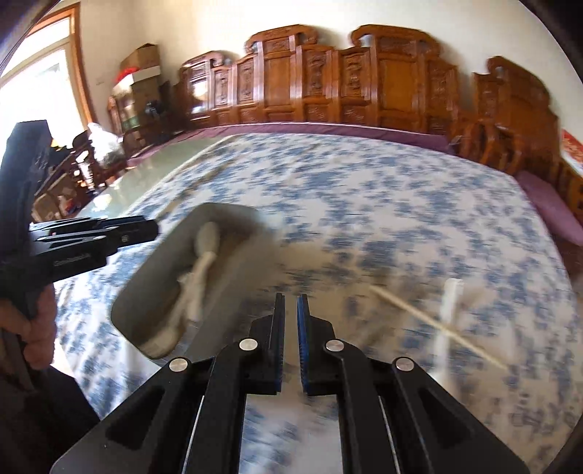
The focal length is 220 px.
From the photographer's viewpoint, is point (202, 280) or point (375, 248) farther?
point (375, 248)

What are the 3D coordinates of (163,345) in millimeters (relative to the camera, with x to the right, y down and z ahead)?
(-143, 113, 207)

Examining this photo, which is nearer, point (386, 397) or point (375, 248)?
point (386, 397)

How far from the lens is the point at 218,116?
4.655ft

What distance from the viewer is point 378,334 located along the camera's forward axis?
0.196 metres

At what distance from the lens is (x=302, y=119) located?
120.4 cm

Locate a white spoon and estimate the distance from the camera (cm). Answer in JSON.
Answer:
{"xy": [450, 303], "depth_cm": 20.3}

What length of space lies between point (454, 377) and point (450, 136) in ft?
4.012

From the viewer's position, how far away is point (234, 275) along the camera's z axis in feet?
0.681

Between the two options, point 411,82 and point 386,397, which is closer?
point 386,397

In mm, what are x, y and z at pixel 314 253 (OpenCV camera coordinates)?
(31, 9, 283)

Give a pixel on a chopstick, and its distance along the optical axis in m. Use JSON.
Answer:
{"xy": [430, 321], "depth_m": 0.192}

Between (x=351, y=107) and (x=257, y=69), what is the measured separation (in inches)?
26.65

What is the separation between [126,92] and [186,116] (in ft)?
2.139

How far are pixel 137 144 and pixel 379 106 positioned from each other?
173.9 centimetres

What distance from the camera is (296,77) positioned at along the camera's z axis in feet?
3.527

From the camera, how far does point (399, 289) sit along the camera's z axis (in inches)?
9.01

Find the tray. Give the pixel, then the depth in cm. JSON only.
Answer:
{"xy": [153, 292], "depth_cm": 24.4}

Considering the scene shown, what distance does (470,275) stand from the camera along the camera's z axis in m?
0.222

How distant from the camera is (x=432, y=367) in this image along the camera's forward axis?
0.159 meters
